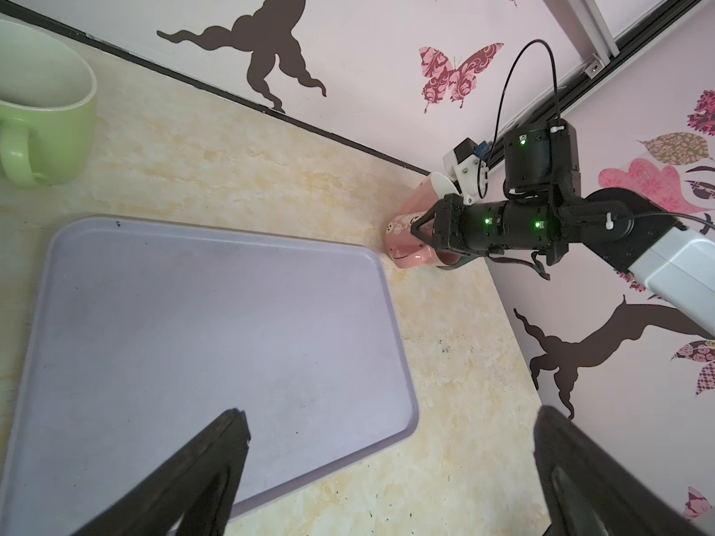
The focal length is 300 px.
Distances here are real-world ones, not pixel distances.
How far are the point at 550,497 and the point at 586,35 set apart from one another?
2.733ft

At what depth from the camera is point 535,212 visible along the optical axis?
300 mm

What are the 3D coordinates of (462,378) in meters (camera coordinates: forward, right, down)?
(0.524, 0.189, 0.184)

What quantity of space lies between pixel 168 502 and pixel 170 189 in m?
0.373

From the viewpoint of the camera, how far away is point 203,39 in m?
0.448

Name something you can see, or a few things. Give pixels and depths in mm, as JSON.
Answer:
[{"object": "tray", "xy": [214, 324], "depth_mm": 337}]

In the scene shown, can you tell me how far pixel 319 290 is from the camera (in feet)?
1.404

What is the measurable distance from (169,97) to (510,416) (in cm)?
73.8

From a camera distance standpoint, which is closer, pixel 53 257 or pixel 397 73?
pixel 53 257

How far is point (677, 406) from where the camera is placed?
1.668 feet

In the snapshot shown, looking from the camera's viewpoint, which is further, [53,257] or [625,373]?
[625,373]

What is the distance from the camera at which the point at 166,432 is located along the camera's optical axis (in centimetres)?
28.2

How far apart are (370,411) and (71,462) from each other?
0.275m

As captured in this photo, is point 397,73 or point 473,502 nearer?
point 473,502

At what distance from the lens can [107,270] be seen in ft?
1.002

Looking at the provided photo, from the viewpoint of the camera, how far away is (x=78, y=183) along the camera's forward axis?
32.5 centimetres

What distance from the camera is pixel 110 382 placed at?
276mm

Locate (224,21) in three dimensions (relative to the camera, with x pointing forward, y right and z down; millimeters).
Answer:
(438, -188, -332)
